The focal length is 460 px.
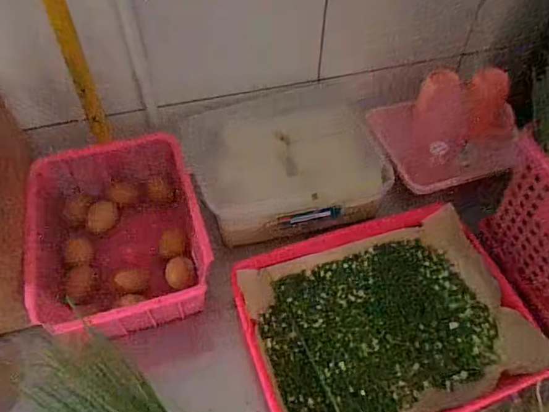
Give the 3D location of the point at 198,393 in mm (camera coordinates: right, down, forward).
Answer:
(-98, 242, 590)

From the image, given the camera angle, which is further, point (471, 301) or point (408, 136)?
point (408, 136)

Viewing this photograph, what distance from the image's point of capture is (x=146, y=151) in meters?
0.73

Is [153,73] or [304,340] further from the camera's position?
[153,73]

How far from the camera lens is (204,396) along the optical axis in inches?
23.15

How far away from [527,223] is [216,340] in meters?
0.45

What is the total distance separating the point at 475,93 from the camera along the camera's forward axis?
0.74 meters

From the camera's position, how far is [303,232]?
0.70 metres

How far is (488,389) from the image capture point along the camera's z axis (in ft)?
1.93

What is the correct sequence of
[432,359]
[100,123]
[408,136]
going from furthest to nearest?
[408,136] > [100,123] > [432,359]

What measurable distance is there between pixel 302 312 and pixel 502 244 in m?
0.31

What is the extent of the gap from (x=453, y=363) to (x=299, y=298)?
221 millimetres

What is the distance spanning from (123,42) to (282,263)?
401 mm

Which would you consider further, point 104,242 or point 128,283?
point 104,242

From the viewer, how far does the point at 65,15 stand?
57.4 cm

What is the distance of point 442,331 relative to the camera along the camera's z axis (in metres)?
0.63

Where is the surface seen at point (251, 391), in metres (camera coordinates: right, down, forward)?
(-0.029, 0.237, 0.588)

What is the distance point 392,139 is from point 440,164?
109mm

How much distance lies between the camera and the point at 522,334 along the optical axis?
0.59m

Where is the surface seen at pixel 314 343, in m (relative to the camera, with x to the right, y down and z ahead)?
(0.055, 0.187, 0.622)

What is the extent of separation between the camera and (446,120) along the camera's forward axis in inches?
30.43

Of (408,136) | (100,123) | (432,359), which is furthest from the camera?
(408,136)

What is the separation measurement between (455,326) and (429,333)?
37 millimetres
